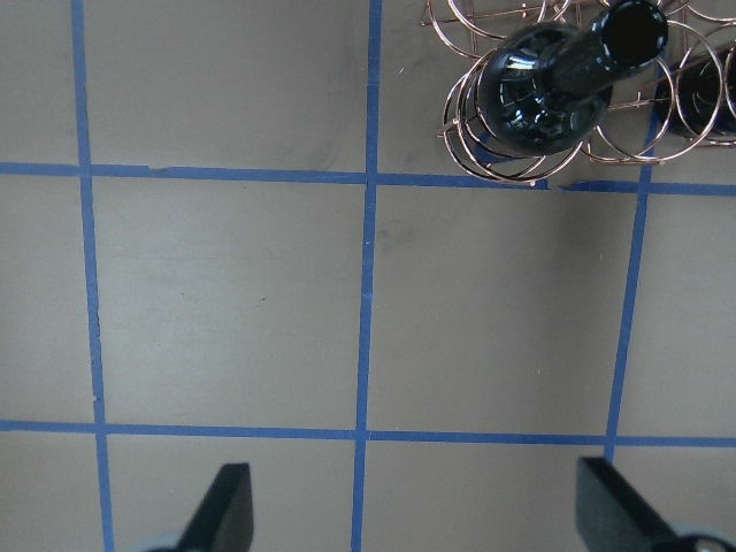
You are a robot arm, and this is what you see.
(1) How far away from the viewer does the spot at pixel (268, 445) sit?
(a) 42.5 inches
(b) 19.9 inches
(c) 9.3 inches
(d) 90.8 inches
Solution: b
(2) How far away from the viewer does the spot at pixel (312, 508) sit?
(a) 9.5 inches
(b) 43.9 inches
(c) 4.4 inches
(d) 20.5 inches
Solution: d
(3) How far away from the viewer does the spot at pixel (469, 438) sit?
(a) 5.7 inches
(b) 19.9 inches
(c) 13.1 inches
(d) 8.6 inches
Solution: b
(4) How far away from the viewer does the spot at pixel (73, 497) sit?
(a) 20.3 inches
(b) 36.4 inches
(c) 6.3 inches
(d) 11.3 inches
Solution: a
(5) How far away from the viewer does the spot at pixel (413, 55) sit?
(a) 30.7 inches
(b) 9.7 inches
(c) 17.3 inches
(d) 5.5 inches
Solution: c
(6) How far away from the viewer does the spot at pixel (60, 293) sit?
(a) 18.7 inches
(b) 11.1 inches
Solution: a
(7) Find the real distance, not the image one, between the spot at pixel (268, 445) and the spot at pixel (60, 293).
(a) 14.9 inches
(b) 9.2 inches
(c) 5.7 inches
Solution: b
